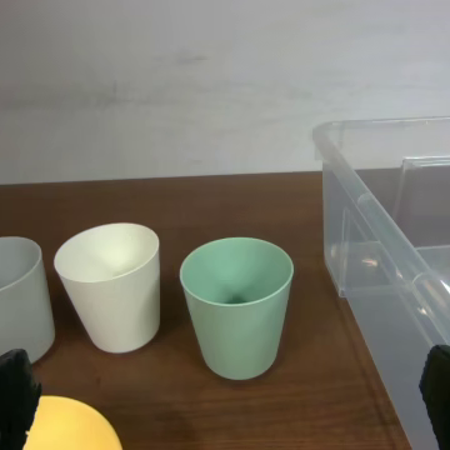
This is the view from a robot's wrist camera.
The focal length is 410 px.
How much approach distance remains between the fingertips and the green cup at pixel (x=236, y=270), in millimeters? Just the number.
202
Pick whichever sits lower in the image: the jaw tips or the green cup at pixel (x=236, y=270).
the jaw tips
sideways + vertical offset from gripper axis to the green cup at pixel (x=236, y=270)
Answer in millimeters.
right: 3, down: 100
